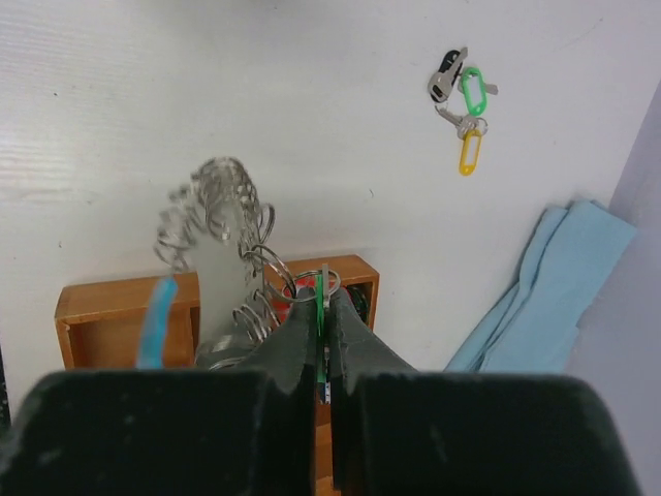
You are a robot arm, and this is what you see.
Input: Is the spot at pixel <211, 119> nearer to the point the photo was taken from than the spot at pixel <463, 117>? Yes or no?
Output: Yes
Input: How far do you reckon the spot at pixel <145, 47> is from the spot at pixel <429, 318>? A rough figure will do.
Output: Roughly 41 cm in a straight line.
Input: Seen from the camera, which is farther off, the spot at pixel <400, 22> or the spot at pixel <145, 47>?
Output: the spot at pixel <400, 22>
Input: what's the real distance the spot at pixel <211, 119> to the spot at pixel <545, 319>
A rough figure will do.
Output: My estimate is 49 cm.
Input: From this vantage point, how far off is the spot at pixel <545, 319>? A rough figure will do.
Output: Its depth is about 54 cm.
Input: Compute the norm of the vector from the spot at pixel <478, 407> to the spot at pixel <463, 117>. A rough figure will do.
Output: I get 42 cm.
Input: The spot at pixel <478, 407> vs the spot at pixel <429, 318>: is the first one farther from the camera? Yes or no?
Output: No
